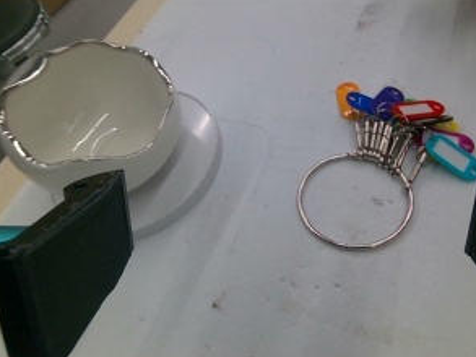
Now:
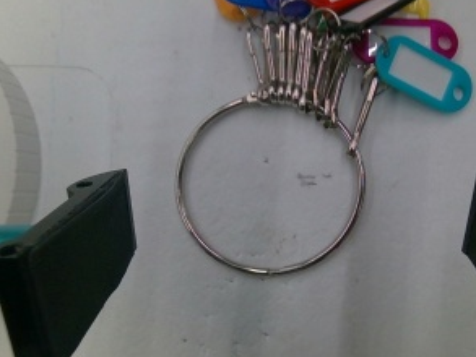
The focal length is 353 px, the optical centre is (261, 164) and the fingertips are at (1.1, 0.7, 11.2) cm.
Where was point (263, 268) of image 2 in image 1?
[344, 243]
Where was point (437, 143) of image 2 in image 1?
[460, 195]
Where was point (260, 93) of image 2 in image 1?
[358, 151]
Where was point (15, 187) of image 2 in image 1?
[204, 177]
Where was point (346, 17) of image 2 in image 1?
[412, 121]
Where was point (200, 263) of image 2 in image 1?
[303, 236]
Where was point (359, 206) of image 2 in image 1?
[408, 219]
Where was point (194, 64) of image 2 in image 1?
[321, 134]
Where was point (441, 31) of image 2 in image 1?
[464, 140]
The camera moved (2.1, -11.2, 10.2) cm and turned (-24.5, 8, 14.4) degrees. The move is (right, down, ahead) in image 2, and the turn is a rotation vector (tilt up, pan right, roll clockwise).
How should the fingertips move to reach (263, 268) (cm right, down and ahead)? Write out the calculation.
In image 1: (344, 243)
Lens distortion: small
Without the rotation = (344, 243) rotated by (24.5, -8, -14.4) degrees = (291, 74)
Parallax in y = 74 - 268 = -194 px
Pixels from centre = 74 - 164 = -90 px
Depth = (focal length * move down - pixels from centre * move ahead) / parallax = (353 * (-11.2) - (-90) * 10.2) / (-194) = (-3953.6 - (-918)) / (-194) = -3035.6 / (-194) = 15.6 cm
Right of the camera = (x - centre x) * depth / focal length = (263 - 261) * 15.6 / 353 = 0.1 cm
Down from the camera = (y - centre y) * depth / focal length = (268 - 164) * 15.6 / 353 = 4.6 cm
From the fingertips = (right, down, depth) - fingertips = (0.1, 4.6, 15.6) - (1.1, 0.7, 11.2) = (-1.0, 3.9, 4.4) cm
Would the fingertips close on that exact spot? no
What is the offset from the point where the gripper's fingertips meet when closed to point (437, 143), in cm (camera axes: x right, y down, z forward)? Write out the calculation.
In image 1: (460, 195)
Lens distortion: small
Without the rotation = (460, 195) rotated by (24.5, -8, -14.4) degrees = (395, -3)
Parallax in y = -3 - 143 = -146 px
Pixels from centre = -3 - 164 = -167 px
Depth = (focal length * move down - pixels from centre * move ahead) / parallax = (353 * (-11.2) - (-167) * 10.2) / (-146) = (-3953.6 - (-1703.4)) / (-146) = -2250.2 / (-146) = 15.4 cm
Right of the camera = (x - centre x) * depth / focal length = (437 - 261) * 15.4 / 353 = 7.7 cm
Down from the camera = (y - centre y) * depth / focal length = (143 - 164) * 15.4 / 353 = -0.9 cm
From the fingertips = (right, down, depth) - fingertips = (7.7, -0.9, 15.4) - (1.1, 0.7, 11.2) = (6.6, -1.6, 4.2) cm
Would the fingertips close on that exact spot? no
